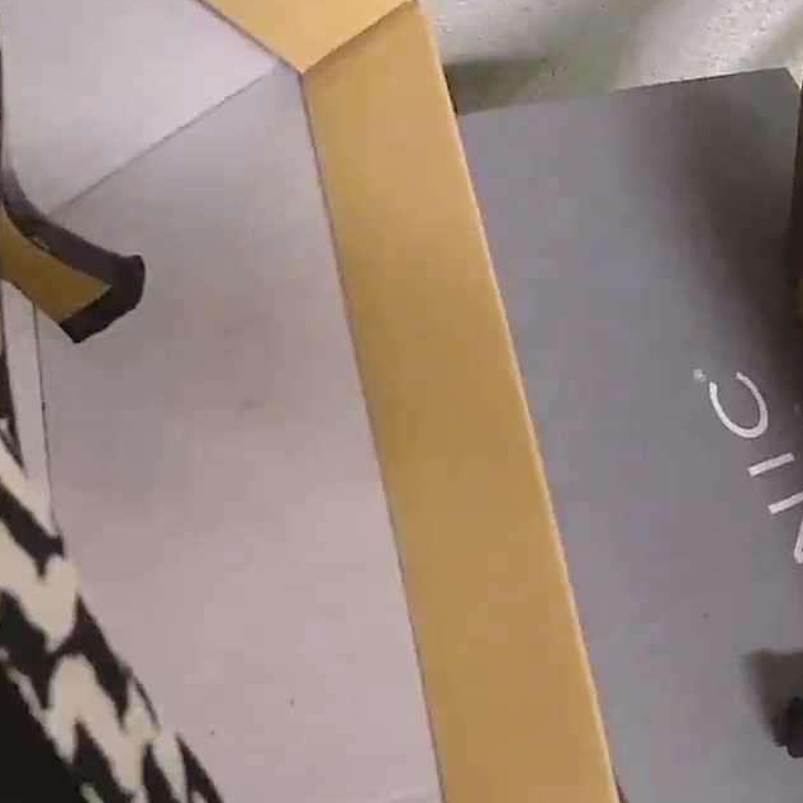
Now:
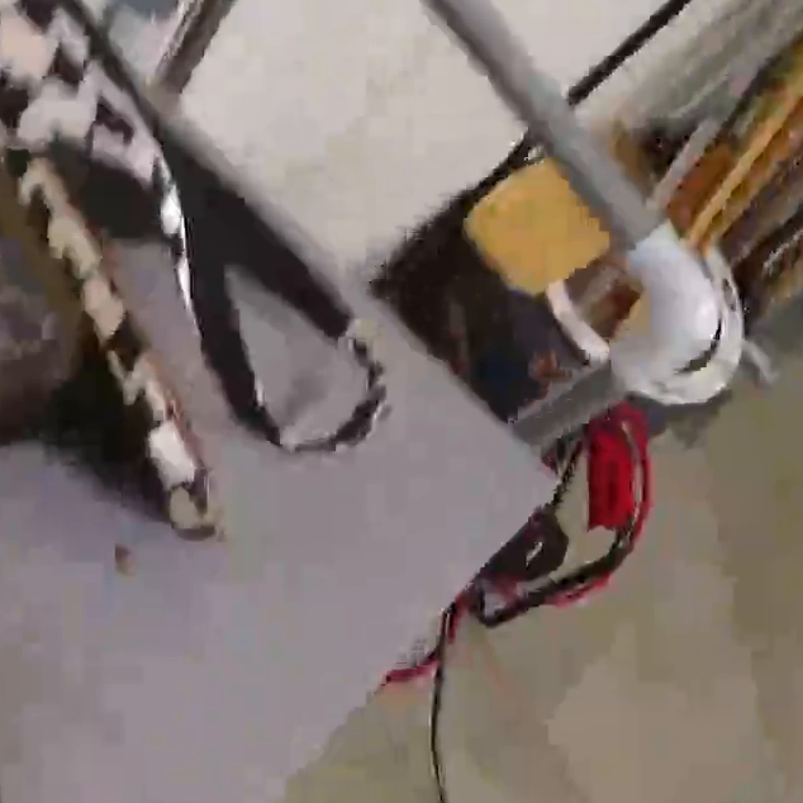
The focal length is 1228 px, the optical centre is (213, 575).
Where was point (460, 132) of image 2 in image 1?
out of view
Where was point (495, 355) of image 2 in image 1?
out of view
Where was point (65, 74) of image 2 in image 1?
out of view
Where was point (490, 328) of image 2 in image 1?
out of view
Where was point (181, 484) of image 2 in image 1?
out of view
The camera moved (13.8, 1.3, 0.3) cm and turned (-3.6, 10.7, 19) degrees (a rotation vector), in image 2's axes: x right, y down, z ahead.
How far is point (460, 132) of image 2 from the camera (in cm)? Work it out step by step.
In image 1: out of view, so can't triangulate
Estimated depth ≈ 120.3 cm
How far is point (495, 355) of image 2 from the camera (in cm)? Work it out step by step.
In image 1: out of view, so can't triangulate
Estimated depth ≈ 153.2 cm
